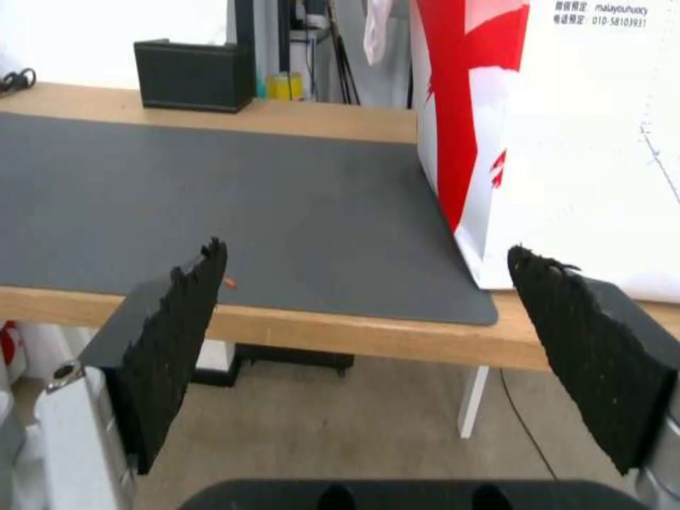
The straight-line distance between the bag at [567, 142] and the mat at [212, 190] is 38.2 centimetres.
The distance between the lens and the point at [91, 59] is 85.2 centimetres.
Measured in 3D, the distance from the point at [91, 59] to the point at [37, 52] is 13.6 centimetres.
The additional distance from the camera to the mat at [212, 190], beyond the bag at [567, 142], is 17.9 centimetres.
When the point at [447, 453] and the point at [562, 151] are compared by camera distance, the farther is the point at [447, 453].
